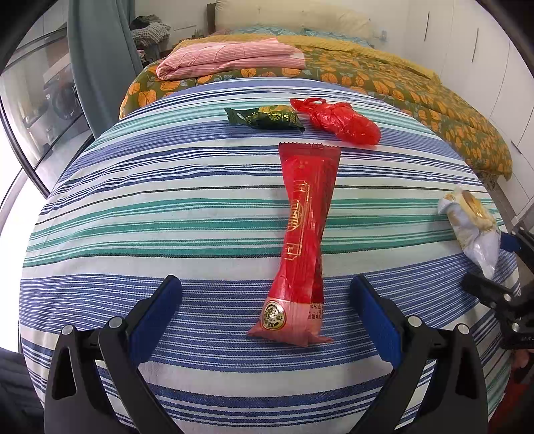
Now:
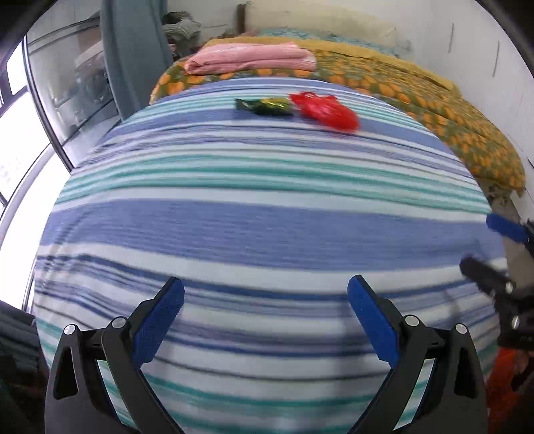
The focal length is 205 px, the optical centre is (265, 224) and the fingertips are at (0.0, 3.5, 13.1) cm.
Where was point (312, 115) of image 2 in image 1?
[324, 128]
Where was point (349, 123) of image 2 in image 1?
[370, 137]
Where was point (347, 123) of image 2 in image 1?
[367, 137]
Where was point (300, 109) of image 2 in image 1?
[308, 119]
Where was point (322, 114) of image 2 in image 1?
[338, 126]
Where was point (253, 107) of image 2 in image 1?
[250, 119]
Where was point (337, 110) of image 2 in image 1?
[355, 121]
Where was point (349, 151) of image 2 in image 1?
[378, 176]
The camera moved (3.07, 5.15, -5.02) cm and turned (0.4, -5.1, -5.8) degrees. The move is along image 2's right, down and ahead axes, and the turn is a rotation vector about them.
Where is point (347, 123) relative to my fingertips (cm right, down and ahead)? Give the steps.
Match in image 1: (367, 137)
Lens distortion: too large to triangulate
Depth by eye ≈ 22.6 cm
Right of the camera ≈ 10.5 cm
Down from the camera ≈ -13.0 cm
Offset = (right, down, depth) - fingertips = (10.5, -13.0, 22.6) - (0.0, 3.5, 13.1) = (10.5, -16.5, 9.5) cm
Is that point where the fingertips would close? no
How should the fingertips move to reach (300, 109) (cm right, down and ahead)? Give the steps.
Match in image 1: (308, 119)
Lens distortion: large, but it has little effect on this depth
With the camera's turn undone = (308, 119) rotated by (-0.4, 5.1, 5.8) degrees = (338, 124)
Disparity in x = 338 - 300 = 38 px
Pixels from centre = 338 - 265 = 73 px
Depth = (focal length * move right - pixels from centre * move ahead) / disparity = (205 * 3.07 - 73 * (-5.02)) / 38 = (629.35 - (-366.46)) / 38 = 995.81 / 38 = 26.2 cm
Right of the camera ≈ 5.1 cm
Down from the camera ≈ -16.9 cm
Offset = (right, down, depth) - fingertips = (5.1, -16.9, 26.2) - (0.0, 3.5, 13.1) = (5.1, -20.4, 13.1) cm
Is that point where the fingertips would close? no
